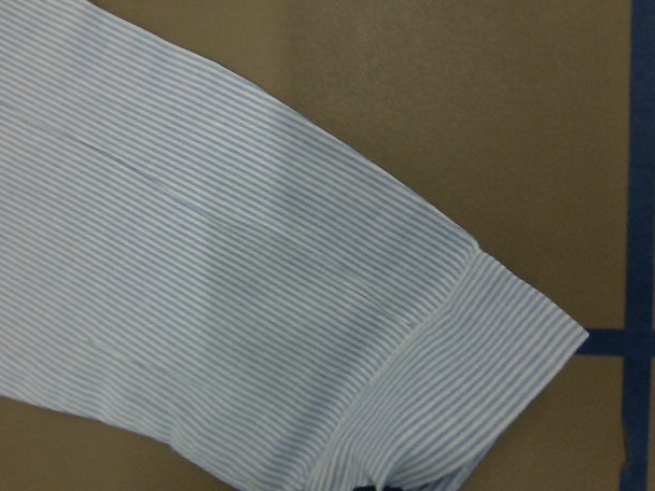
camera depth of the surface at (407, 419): 166 mm.
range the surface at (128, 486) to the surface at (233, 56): 173 mm.
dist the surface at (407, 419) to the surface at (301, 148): 105 mm.
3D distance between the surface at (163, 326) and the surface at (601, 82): 188 mm.
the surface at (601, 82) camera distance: 181 mm.
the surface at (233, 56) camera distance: 194 mm.
